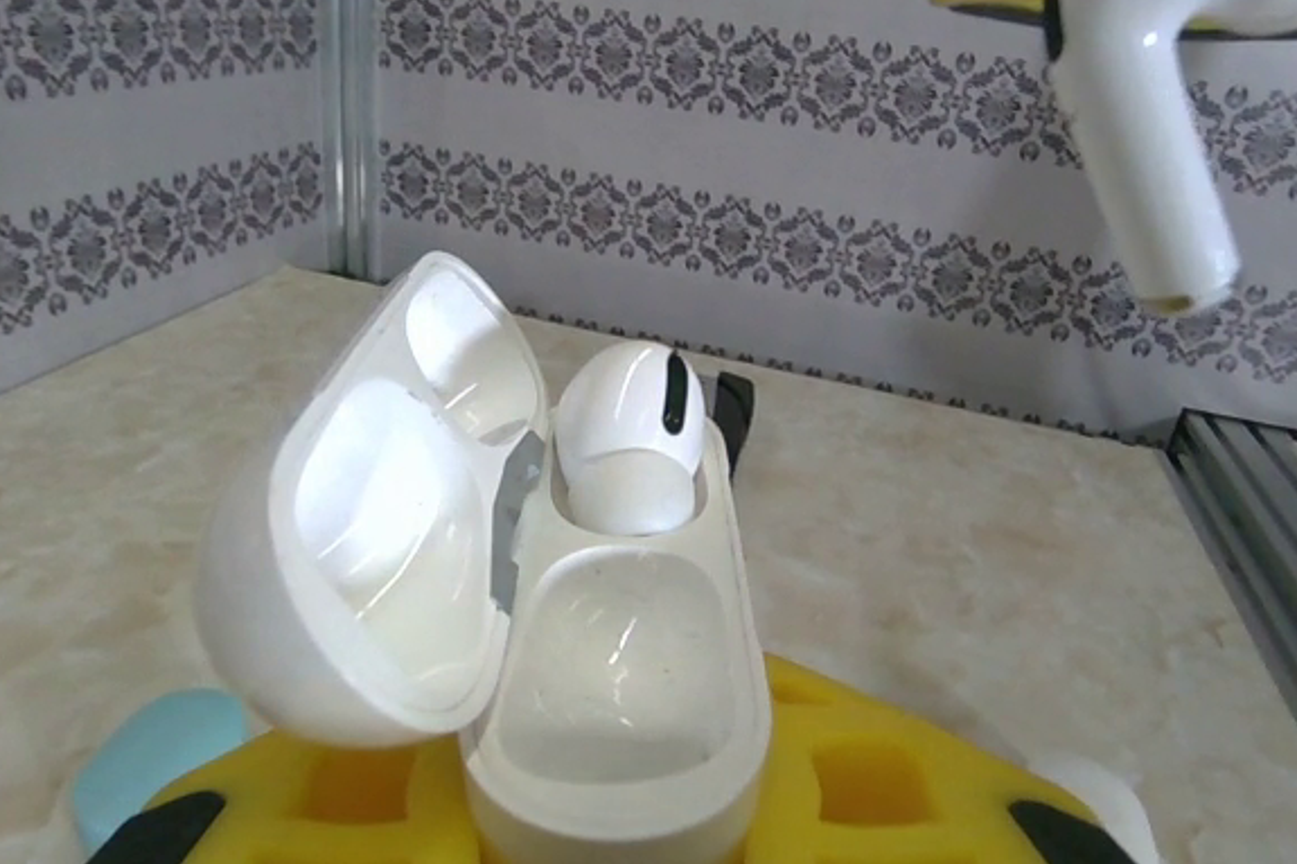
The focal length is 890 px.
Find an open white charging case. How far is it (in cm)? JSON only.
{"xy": [616, 700], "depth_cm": 6.2}
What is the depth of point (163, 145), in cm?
62.1
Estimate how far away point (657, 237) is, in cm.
76.4
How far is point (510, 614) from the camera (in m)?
0.067
